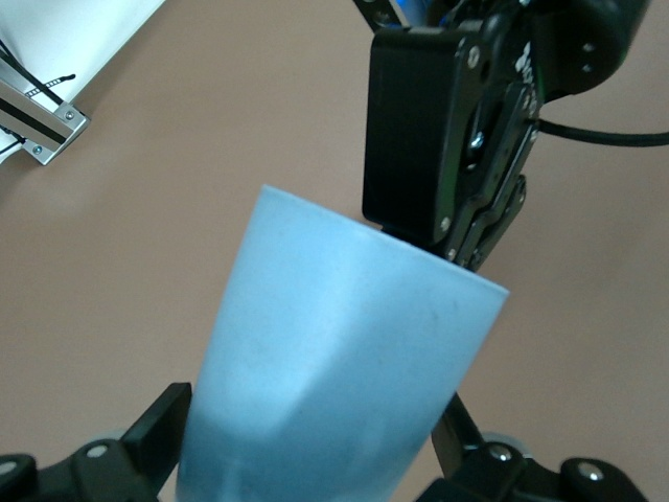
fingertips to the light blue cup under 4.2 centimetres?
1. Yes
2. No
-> 2.
